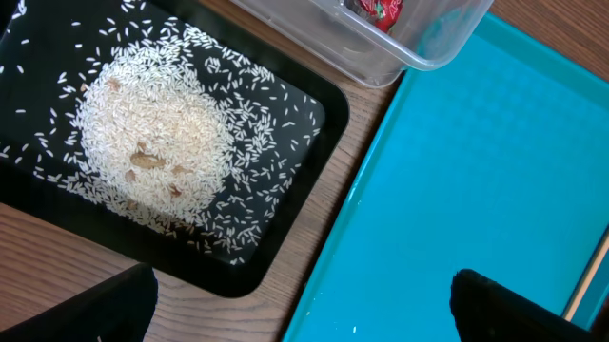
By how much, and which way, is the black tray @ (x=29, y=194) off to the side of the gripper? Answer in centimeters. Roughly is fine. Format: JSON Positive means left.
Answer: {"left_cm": 21}
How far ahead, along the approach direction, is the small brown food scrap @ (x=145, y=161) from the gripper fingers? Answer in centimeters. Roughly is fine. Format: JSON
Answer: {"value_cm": 16}
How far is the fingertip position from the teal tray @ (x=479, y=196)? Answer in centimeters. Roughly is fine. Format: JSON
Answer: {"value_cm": 27}
